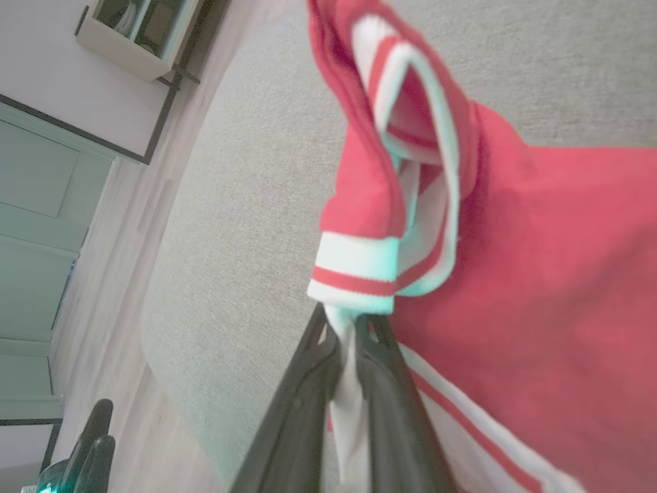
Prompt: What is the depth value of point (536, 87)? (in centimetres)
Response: Approximately 15 cm.

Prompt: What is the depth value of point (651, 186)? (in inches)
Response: Close to 4 in.

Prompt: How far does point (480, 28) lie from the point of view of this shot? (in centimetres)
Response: 19 cm, roughly.

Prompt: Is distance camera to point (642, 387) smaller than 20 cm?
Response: Yes.

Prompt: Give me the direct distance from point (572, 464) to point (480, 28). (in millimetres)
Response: Close to 216 mm.

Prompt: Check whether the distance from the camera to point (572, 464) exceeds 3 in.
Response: Yes.

